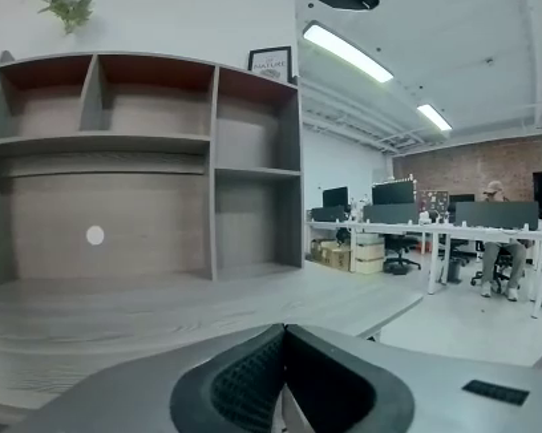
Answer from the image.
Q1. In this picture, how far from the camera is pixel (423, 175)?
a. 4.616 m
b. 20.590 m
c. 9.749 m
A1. a.

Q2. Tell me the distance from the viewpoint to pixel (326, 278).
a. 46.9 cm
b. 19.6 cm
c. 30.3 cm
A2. a.

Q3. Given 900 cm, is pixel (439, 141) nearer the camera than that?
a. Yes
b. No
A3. a.

